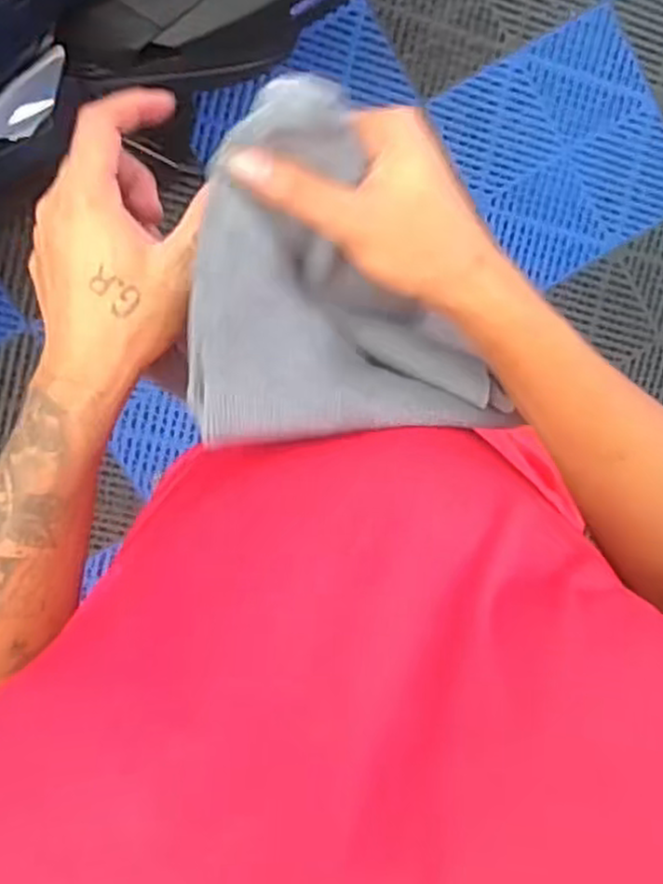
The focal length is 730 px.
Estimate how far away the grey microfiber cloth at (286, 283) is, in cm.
35.3
